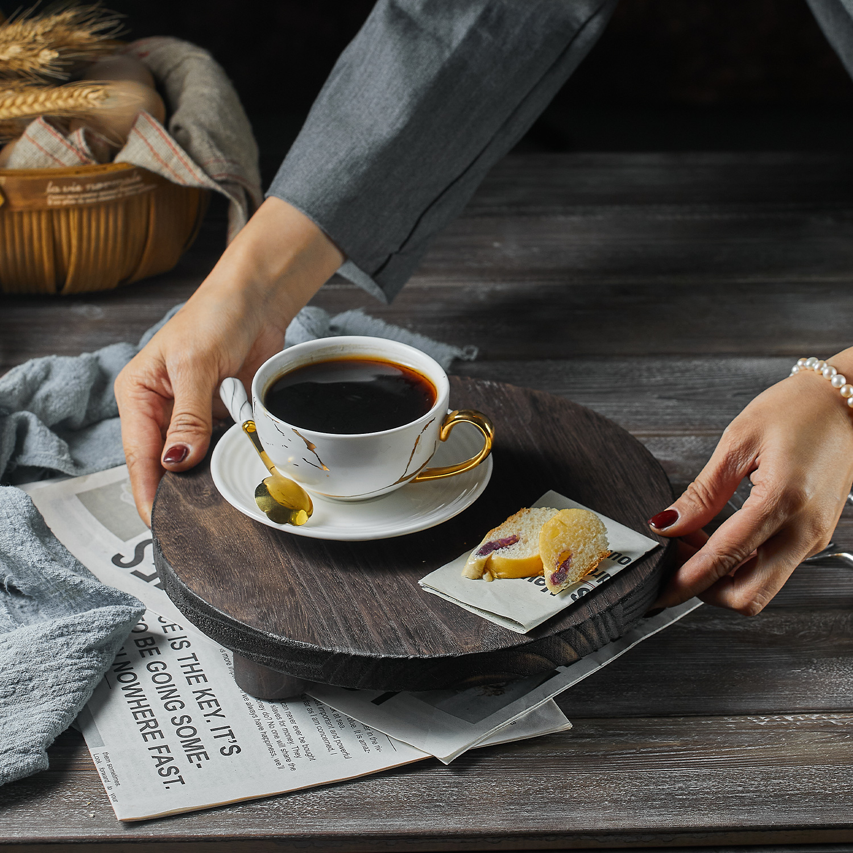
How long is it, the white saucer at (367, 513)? 15 cm
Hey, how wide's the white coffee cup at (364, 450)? 9 cm
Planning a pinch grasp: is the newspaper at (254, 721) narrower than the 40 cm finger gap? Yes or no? yes
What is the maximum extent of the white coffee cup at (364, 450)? 13 cm
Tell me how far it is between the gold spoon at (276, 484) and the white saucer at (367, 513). 5 cm
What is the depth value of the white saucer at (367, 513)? 73 cm
